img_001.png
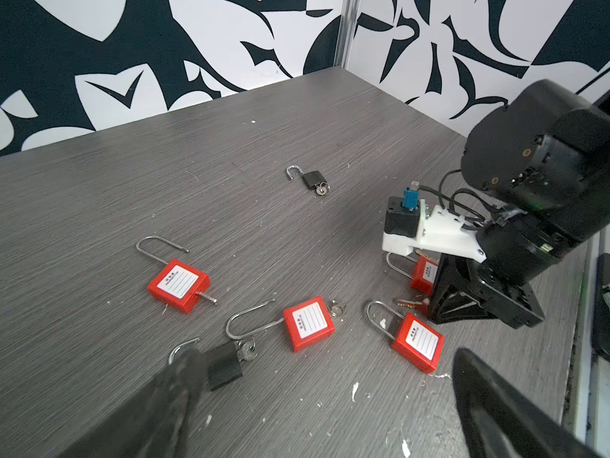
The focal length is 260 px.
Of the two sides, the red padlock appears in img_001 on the left.
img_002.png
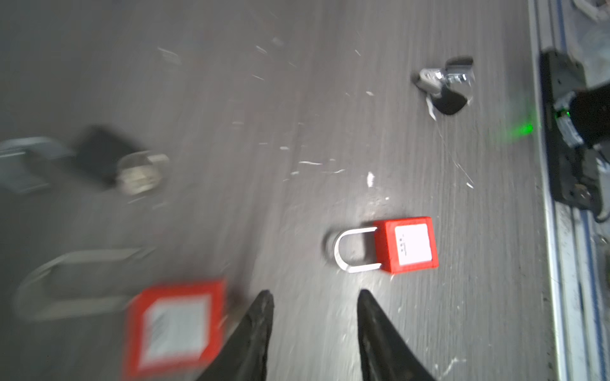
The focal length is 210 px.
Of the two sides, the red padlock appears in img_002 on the right.
